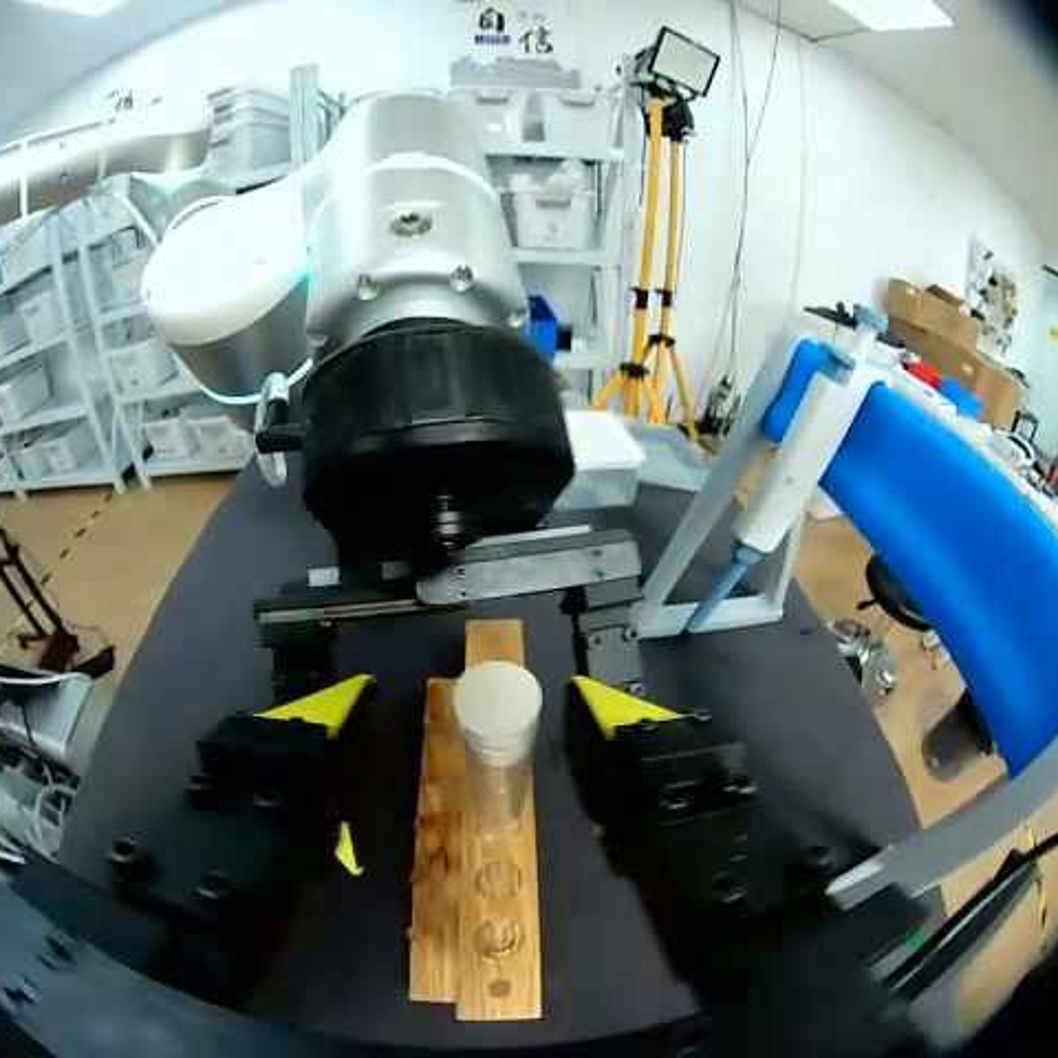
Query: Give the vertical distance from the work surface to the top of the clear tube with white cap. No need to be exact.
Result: Around 8 in
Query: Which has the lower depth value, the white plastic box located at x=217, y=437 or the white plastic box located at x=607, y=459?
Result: The white plastic box located at x=607, y=459
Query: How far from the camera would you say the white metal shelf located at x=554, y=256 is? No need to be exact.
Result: Around 58 in
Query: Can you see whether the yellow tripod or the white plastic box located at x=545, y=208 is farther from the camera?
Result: The yellow tripod
